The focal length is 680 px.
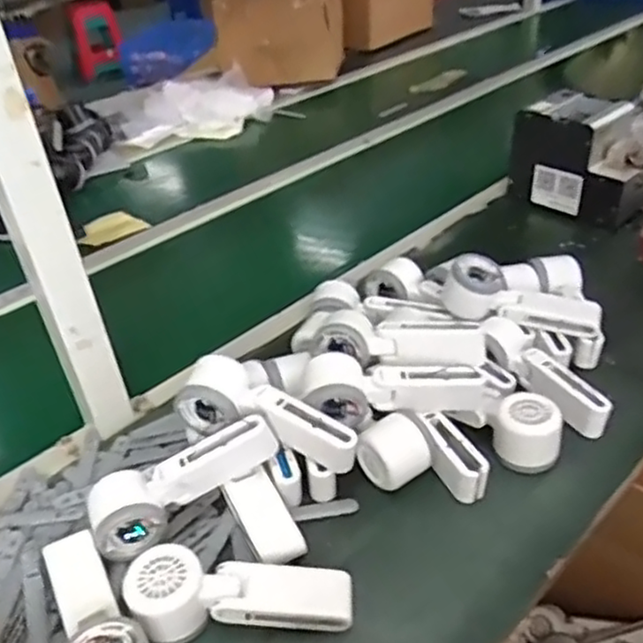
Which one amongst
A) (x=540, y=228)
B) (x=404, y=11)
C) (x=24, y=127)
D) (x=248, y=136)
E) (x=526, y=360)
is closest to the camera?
(x=24, y=127)

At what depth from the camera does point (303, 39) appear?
63.89 inches

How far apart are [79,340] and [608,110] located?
0.825 metres

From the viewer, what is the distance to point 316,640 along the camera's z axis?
502mm

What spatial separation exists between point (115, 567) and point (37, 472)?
16.4 cm

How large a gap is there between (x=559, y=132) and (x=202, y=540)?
2.453 feet

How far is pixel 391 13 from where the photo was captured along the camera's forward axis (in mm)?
1985

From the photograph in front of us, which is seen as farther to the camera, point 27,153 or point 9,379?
point 9,379

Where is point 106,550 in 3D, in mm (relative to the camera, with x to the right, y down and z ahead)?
(-177, 188, 559)

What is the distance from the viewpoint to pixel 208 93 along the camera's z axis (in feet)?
5.070

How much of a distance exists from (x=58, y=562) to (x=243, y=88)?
4.093 ft

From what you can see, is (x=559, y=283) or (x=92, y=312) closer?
(x=92, y=312)

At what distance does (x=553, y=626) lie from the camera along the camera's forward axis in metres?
0.999

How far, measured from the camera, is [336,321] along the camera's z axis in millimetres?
688

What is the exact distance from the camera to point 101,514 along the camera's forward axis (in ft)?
1.856

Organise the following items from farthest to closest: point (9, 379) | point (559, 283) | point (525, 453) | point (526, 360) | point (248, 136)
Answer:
point (248, 136) → point (9, 379) → point (559, 283) → point (526, 360) → point (525, 453)

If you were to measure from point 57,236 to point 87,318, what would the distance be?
87 millimetres

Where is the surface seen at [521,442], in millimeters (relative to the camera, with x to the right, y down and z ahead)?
(180, 109, 613)

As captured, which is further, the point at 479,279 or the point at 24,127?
the point at 479,279

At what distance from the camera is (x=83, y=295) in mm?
615

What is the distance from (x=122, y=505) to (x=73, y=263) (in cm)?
21.1

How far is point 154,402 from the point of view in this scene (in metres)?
0.749

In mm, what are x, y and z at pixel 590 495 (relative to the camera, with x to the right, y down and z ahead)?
(264, 171, 669)
